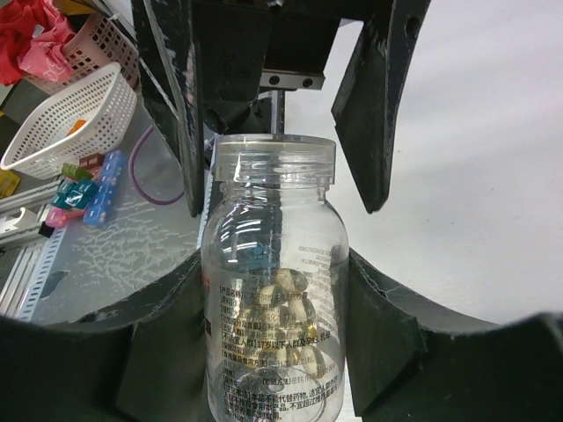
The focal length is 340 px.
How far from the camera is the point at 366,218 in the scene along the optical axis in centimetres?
44.3

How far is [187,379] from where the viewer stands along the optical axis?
0.322ft

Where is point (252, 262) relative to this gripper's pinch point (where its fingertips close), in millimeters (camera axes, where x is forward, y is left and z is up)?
(-52, 6, 3)

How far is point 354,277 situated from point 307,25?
134 millimetres

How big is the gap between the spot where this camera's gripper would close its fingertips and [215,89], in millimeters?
90

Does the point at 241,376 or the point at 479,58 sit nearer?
the point at 241,376

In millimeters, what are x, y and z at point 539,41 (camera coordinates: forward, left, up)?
(473, -359, 237)

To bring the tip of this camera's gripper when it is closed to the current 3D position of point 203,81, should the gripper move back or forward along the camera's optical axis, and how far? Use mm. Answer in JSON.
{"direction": "forward", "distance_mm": 22}

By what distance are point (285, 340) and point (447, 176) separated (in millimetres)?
398

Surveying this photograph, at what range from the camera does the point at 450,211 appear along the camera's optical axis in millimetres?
404

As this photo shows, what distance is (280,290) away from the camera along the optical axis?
0.317 ft

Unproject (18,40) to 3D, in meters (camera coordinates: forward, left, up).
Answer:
(0.753, 0.582, 0.381)

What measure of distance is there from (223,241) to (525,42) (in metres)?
0.58

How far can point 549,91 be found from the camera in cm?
43.0

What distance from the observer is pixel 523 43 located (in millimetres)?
482

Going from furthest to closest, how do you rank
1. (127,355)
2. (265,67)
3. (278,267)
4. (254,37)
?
1. (265,67)
2. (254,37)
3. (278,267)
4. (127,355)

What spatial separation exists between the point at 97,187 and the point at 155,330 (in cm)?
69.4

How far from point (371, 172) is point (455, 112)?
391 mm

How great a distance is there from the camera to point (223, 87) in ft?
0.58

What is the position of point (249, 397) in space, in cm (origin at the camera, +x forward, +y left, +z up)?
(9.9, 0.9, -5.4)

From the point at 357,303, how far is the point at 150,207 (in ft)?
1.89

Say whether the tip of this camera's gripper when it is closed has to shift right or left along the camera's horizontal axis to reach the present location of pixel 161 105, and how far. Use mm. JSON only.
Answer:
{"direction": "left", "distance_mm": 53}

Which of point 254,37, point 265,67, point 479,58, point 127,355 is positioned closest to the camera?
point 127,355

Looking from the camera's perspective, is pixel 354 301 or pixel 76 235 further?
pixel 76 235

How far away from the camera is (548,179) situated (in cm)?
37.8

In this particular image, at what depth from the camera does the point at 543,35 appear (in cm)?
47.6

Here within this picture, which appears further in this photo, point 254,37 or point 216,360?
point 254,37
